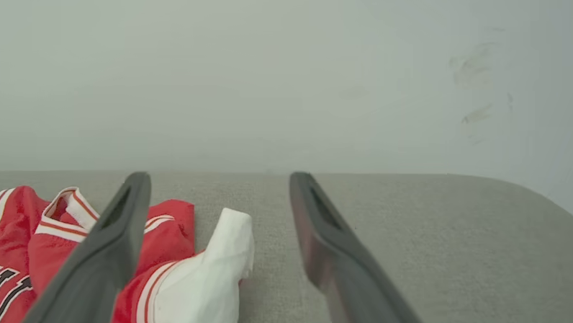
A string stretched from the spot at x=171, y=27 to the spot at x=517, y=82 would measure 59 cm.
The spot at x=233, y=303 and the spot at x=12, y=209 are 27 cm apart.
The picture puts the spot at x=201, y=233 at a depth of 34 cm.
